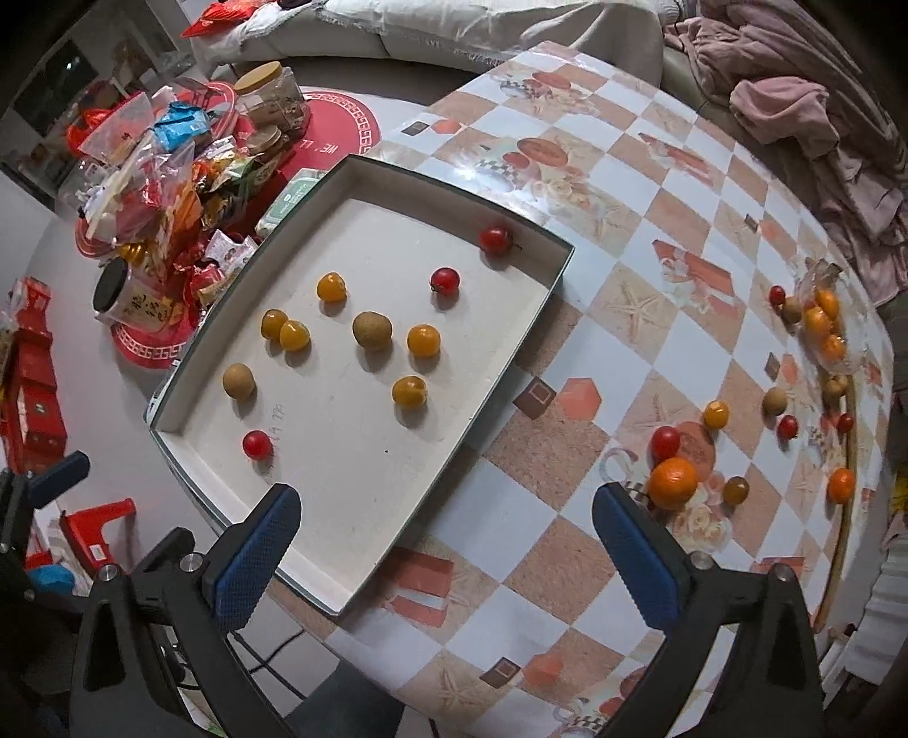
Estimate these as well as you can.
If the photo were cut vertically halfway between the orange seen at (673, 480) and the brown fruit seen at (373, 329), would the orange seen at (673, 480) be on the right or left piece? right
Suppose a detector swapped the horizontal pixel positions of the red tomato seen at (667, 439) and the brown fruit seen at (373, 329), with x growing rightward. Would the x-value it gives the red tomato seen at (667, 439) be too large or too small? too small
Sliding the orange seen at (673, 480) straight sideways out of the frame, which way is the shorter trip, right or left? right
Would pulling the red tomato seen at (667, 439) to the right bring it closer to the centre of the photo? no
